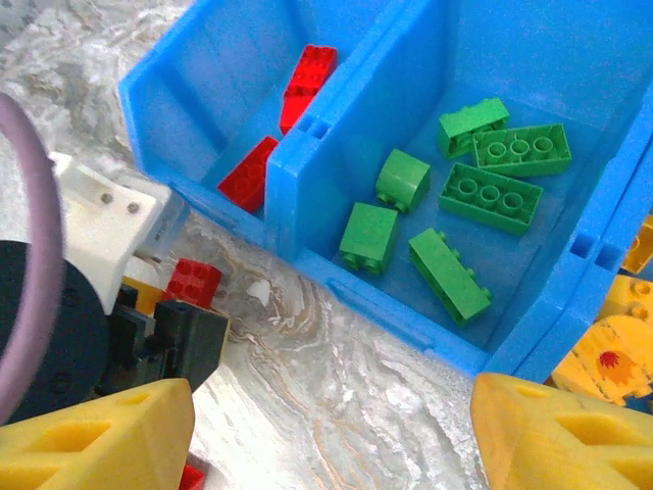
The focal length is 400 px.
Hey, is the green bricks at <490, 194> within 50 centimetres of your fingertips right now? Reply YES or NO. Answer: YES
